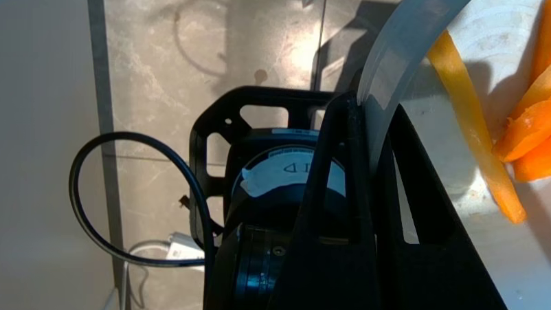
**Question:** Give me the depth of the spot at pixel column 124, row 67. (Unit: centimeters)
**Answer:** Roughly 78.6cm

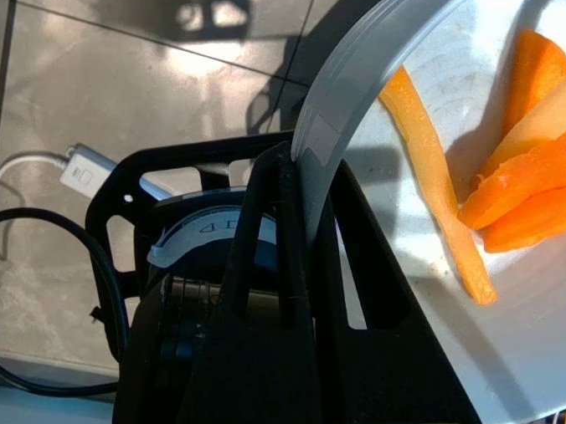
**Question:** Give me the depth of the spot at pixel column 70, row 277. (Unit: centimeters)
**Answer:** Roughly 83.3cm

